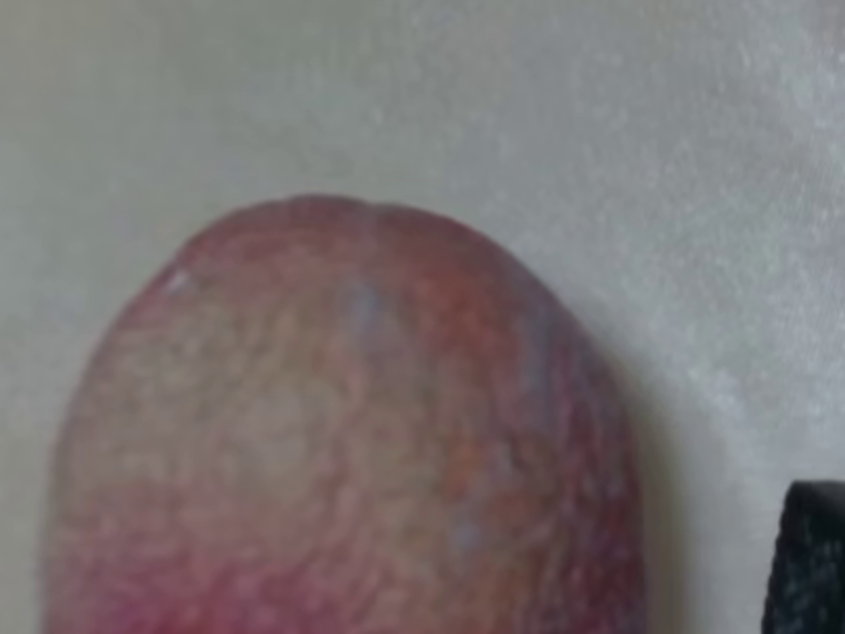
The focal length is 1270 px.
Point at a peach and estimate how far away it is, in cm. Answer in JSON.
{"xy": [348, 522], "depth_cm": 11.1}
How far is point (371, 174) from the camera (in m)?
0.18
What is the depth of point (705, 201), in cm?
18.3
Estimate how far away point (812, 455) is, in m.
0.18
